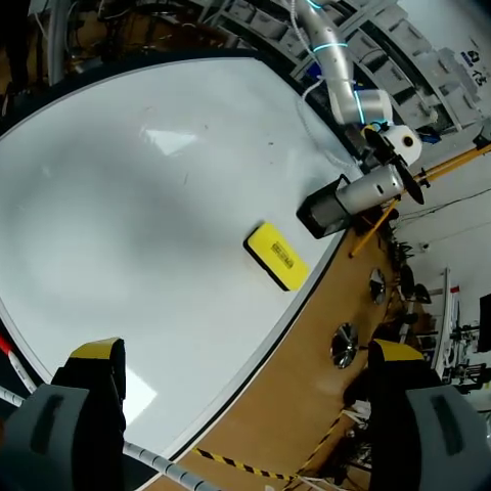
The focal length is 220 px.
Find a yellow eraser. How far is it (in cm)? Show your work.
Pixel: (267, 246)
Edge pixels: (255, 231), (301, 285)
Apparent size = sqrt((301 - 255)^2 + (285 - 231)^2) = 71 px
Real size ≈ 11.1 cm
Depth = focal length * real size / apparent size = 220 * 11.1 / 71 = 34.4 cm
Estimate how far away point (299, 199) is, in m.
0.412
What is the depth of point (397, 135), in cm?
31.2
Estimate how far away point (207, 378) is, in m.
0.249
